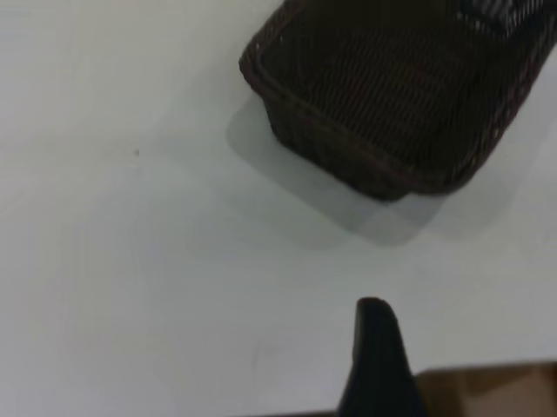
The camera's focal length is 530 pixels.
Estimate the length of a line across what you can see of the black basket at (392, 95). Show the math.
Physical size ≈ 19.3 cm
Edge pixels: (263, 100), (524, 100)
Size in pixels = 524 − 263 = 261 px
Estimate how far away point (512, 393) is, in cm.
42.2
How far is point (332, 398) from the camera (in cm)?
8.6
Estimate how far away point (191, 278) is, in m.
0.439
